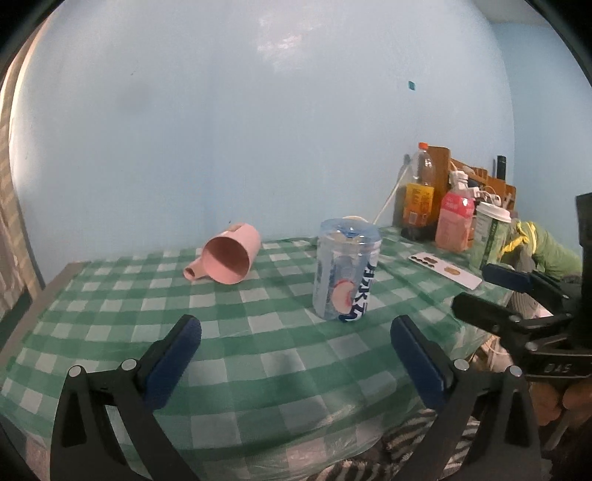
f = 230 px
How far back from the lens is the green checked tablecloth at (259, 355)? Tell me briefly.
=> 197mm, roughly.
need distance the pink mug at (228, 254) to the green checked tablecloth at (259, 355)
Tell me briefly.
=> About 208mm.
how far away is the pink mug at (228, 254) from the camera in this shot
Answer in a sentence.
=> It's about 367mm away.
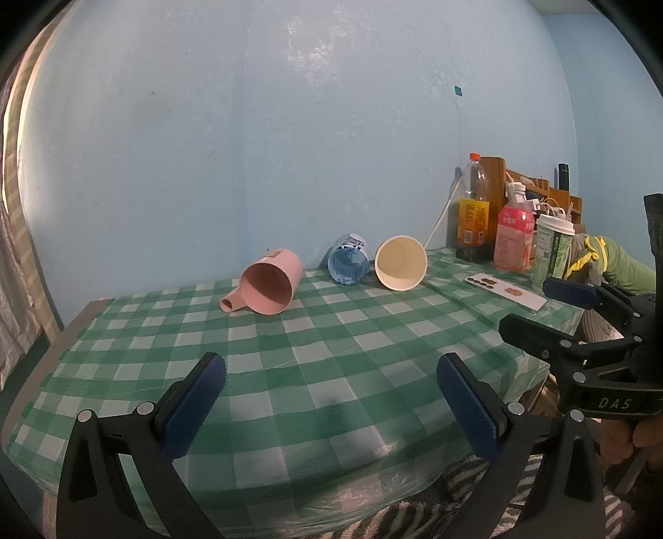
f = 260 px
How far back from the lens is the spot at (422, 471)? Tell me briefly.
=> 159mm, roughly.
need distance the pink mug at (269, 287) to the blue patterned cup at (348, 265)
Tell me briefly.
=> About 136mm.
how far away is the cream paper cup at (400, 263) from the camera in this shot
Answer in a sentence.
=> It's about 429mm away.
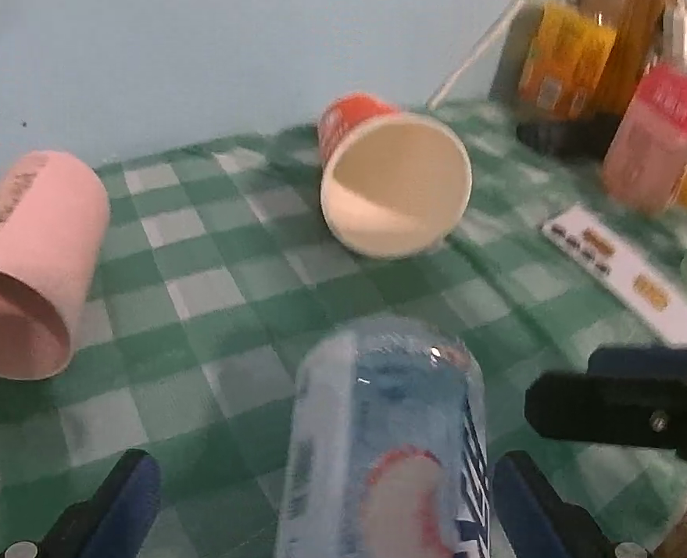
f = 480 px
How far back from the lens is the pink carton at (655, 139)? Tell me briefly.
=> 357mm, roughly.
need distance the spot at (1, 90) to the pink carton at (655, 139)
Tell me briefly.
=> About 514mm.
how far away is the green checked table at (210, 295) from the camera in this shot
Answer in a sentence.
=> It's about 245mm away.
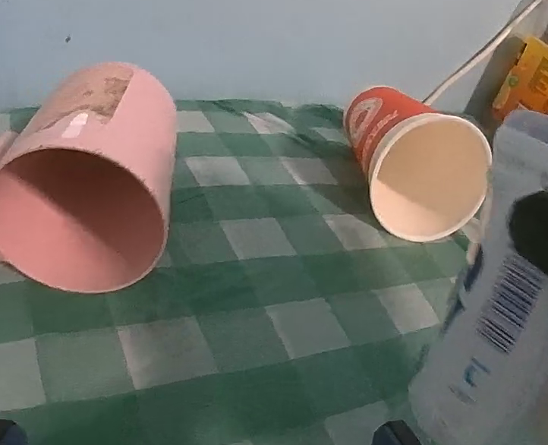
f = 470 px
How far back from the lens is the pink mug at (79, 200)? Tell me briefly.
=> 213mm, roughly.
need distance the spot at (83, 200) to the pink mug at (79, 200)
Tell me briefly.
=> About 2mm.
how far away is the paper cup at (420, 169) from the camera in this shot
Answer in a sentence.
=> It's about 314mm away.
